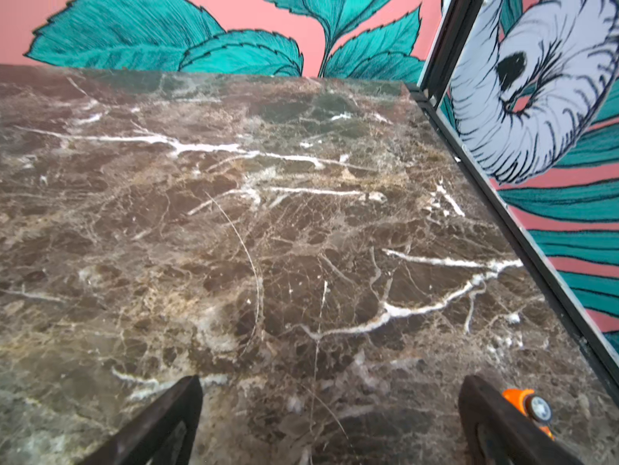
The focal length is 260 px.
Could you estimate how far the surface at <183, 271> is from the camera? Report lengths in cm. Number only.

18.3

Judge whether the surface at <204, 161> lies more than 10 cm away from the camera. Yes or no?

yes

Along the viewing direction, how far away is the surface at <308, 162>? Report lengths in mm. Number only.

258

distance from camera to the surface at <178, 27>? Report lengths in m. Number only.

0.348

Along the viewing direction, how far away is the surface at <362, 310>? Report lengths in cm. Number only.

17.2

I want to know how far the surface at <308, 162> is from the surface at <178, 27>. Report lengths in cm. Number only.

25.7

